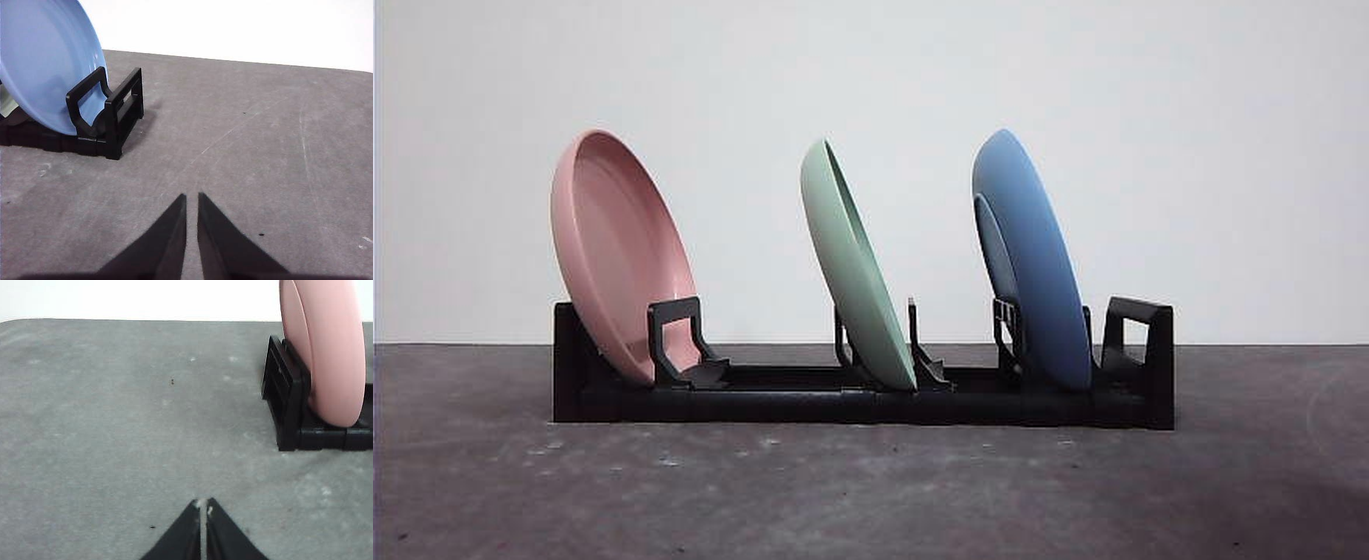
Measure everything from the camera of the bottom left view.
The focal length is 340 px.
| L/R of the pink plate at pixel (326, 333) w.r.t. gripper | right |
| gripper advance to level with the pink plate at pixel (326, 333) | 16.1 cm |
